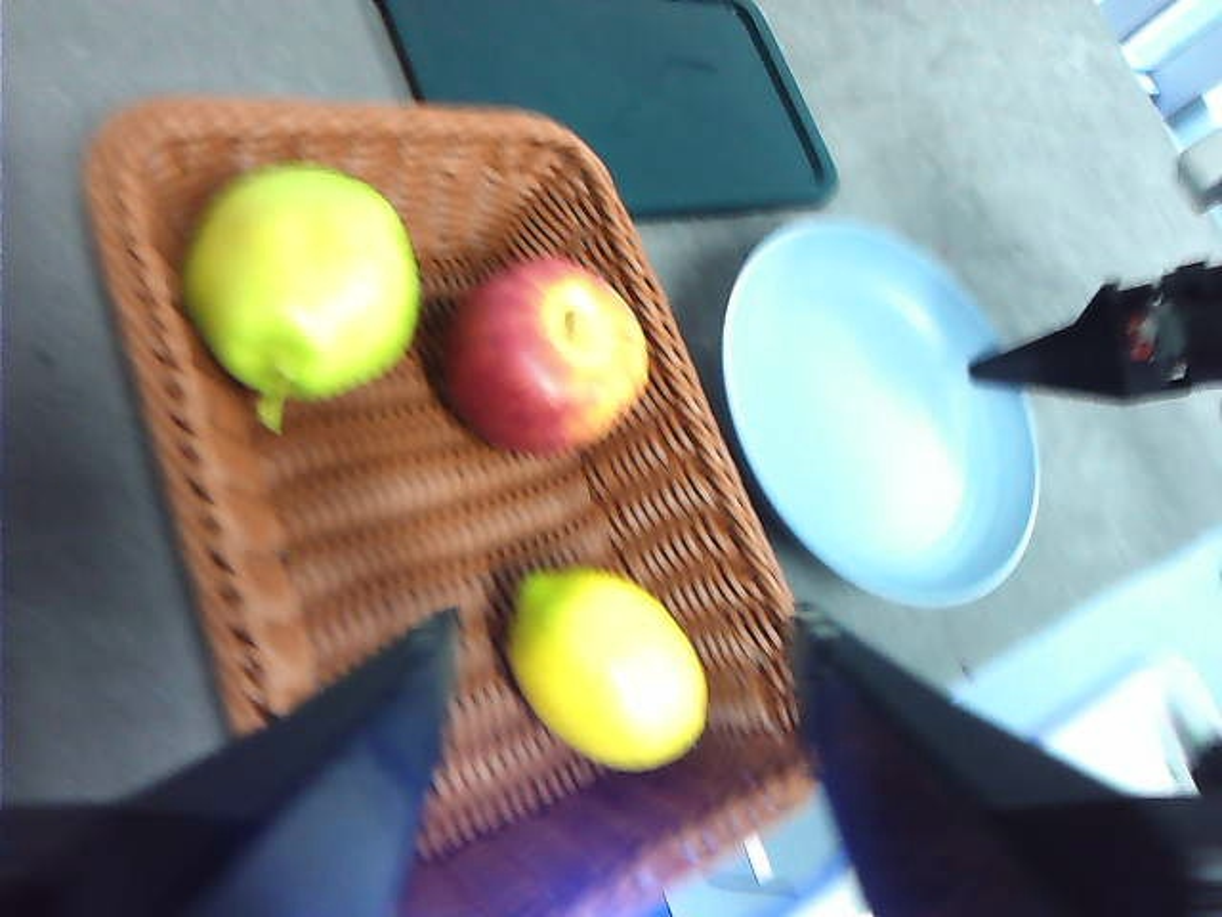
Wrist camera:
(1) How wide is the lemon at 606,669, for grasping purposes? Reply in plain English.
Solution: 8.1 centimetres or so.
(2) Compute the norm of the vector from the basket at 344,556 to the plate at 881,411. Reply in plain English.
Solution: It comes to 32.0 centimetres.
